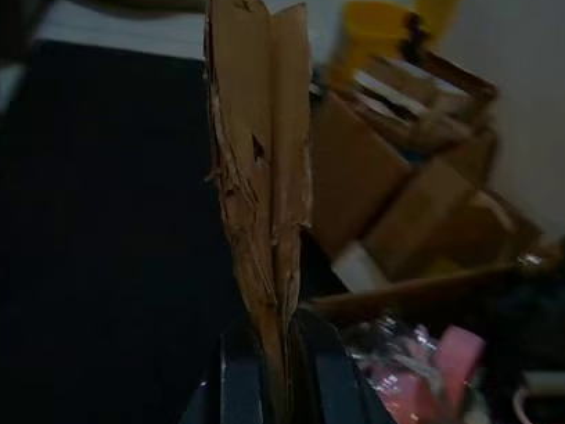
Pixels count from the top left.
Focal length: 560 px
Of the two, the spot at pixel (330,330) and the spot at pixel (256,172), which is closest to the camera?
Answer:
That would be the spot at pixel (330,330).
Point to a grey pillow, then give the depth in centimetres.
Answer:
No grey pillow in view, so I can't say.
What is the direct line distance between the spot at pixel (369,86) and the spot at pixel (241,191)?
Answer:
Looks like 101.7 centimetres.
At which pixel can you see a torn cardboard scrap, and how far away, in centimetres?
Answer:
(259,173), 11.4 centimetres
